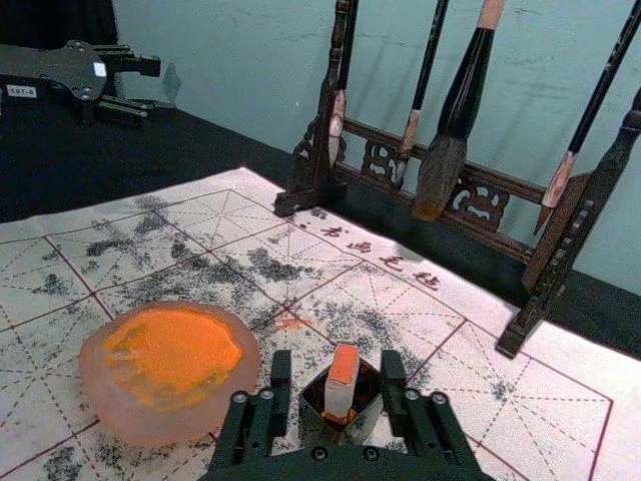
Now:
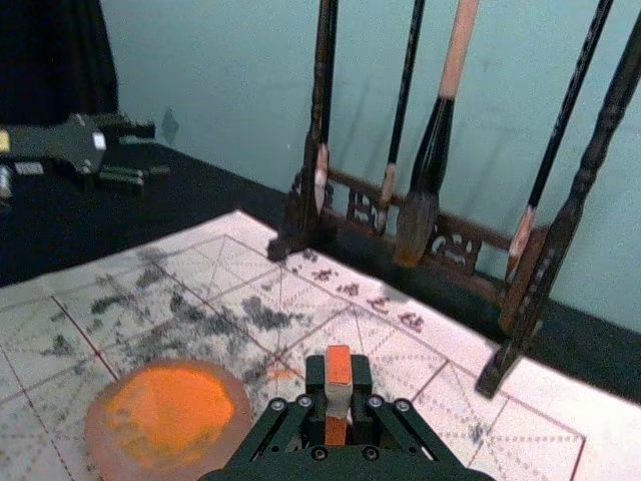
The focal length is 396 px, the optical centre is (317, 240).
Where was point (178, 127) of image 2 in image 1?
[181, 84]
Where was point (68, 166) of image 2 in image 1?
[65, 94]
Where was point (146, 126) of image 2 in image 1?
[152, 60]
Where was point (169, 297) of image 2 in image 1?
[170, 244]
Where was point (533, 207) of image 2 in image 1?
[574, 154]
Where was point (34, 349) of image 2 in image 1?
[24, 286]
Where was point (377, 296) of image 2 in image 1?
[390, 254]
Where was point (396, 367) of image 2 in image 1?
[412, 323]
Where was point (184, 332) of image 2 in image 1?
[187, 278]
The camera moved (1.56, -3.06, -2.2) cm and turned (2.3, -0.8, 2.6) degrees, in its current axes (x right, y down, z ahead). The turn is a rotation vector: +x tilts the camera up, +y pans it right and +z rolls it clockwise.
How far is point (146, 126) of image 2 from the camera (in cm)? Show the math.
In image 1: (152, 60)
Lens distortion: small
With the camera's turn undone = (152, 60) rotated by (-2.3, 0.8, -2.6) degrees = (154, 87)
Parallax in y = 87 - 126 = -39 px
Pixels from centre = 87 - 240 = -153 px
Depth = (focal length · move down - pixels from centre · move ahead) / parallax = (396 · (-3.06) - (-153) · (-2.2)) / (-39) = (-1211.76 - 336.6) / (-39) = -1548.36 / (-39) = 39.7 cm
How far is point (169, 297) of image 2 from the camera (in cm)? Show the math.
In image 1: (170, 244)
Lens distortion: small
With the camera's turn undone = (170, 244) rotated by (-2.3, 0.8, -2.6) degrees = (177, 266)
Parallax in y = 266 - 297 = -31 px
Pixels from centre = 266 - 240 = 26 px
Depth = (focal length · move down - pixels from centre · move ahead) / parallax = (396 · (-3.06) - 26 · (-2.2)) / (-31) = (-1211.76 - (-57.2)) / (-31) = -1154.56 / (-31) = 37.2 cm
